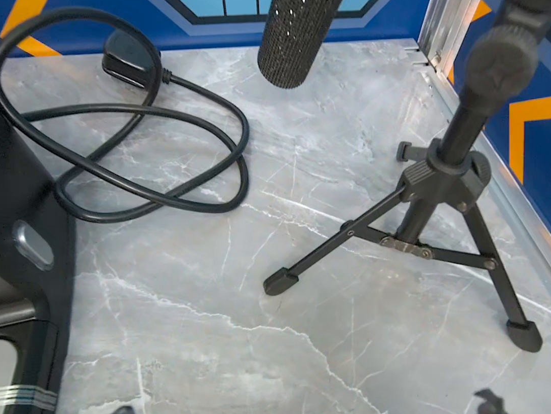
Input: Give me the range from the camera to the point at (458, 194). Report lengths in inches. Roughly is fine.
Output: 7 in.
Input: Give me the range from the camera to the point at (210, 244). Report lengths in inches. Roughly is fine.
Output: 10 in.
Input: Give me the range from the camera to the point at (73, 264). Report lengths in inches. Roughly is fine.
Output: 9 in.
